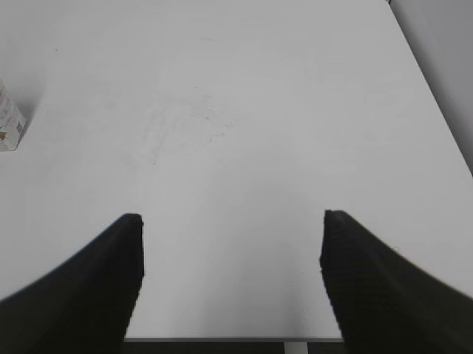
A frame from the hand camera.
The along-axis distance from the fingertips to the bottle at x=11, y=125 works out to 316 millimeters.
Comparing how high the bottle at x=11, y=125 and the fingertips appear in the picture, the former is higher.
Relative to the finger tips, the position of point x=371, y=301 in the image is lower.
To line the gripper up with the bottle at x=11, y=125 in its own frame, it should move 256 millimeters to the left and 64 millimeters down.
